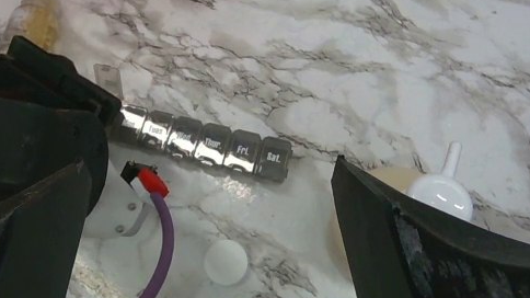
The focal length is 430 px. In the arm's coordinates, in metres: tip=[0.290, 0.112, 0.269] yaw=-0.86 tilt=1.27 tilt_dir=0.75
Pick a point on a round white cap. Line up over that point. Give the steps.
Round white cap: at (226, 258)
Spot straight below the gripper: (257, 248)
Gap right in the picture ≈ -0.028 m
Gap up in the picture ≈ -0.008 m
Picture right, in the arm's axes = (cos(yaw), sin(yaw)) = (cos(-0.86), sin(-0.86)) = (0.652, -0.758)
Picture up, in the arm's axes = (-sin(yaw), cos(yaw)) = (0.758, 0.652)
Move = gap right · picture right + gap up · picture up = -0.028 · (0.652, -0.758) + (-0.008) · (0.758, 0.652) = (-0.024, 0.016) m
New position = tip + move = (0.290, 0.112) + (-0.024, 0.016) = (0.266, 0.128) m
Length of the move = √((-0.024)² + 0.016²) = 0.029 m
Lined up before the move (within 0.02 m)? 0.029 ≥ 0.02, so no
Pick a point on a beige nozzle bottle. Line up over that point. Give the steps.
Beige nozzle bottle: at (33, 21)
Spot straight below the gripper: (257, 248)
Gap right in the picture ≈ -0.225 m
Gap up in the picture ≈ 0.231 m
Picture right, in the arm's axes = (cos(yaw), sin(yaw)) = (cos(-0.86), sin(-0.86)) = (0.652, -0.758)
Picture up, in the arm's axes = (-sin(yaw), cos(yaw)) = (0.758, 0.652)
Move = gap right · picture right + gap up · picture up = -0.225 · (0.652, -0.758) + 0.231 · (0.758, 0.652) = (0.028, 0.321) m
New position = tip + move = (0.290, 0.112) + (0.028, 0.321) = (0.318, 0.433) m
Length of the move = √(0.028² + 0.321²) = 0.322 m
Lined up before the move (within 0.02 m)? 0.322 ≥ 0.02, so no
